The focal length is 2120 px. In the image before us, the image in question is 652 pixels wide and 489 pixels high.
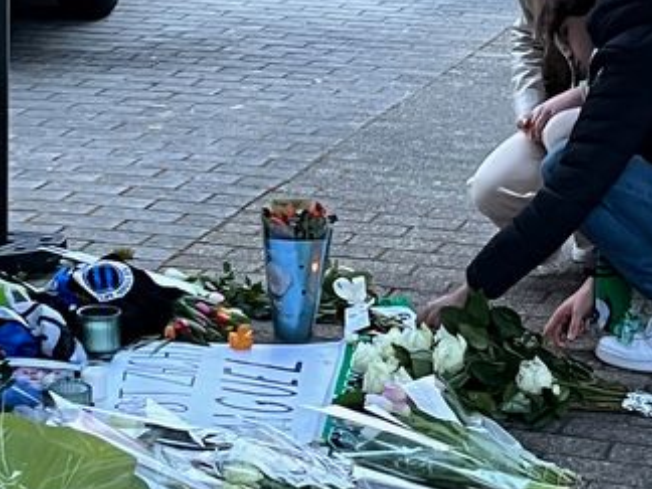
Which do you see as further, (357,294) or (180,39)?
(180,39)

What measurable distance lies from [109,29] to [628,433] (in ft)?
15.0

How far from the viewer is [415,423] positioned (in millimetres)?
4224

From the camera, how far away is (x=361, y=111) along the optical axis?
731cm

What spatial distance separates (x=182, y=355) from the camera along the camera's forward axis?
15.2ft

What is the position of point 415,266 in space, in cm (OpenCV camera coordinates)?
(24, 6, 557)

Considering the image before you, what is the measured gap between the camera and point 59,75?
25.6ft

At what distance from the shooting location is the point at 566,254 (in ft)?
18.6

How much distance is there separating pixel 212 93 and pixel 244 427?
342 centimetres

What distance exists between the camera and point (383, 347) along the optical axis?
4.47 meters

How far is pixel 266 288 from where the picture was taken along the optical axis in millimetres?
5042

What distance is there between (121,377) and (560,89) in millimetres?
1620

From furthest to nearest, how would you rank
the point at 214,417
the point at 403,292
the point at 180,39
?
the point at 180,39
the point at 403,292
the point at 214,417

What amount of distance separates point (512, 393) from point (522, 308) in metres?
0.87

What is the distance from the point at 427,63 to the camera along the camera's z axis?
26.5ft

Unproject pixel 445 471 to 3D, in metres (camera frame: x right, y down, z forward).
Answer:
(0.23, 0.44, 4.10)

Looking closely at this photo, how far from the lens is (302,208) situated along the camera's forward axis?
191 inches

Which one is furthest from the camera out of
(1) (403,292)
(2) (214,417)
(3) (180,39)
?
(3) (180,39)

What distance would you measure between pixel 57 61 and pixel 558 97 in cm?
318

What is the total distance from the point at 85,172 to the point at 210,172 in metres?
0.38

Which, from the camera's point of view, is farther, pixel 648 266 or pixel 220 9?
pixel 220 9

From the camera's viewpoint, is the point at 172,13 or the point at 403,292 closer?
the point at 403,292

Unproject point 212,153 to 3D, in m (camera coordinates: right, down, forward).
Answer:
(-0.36, -0.29, 6.72)
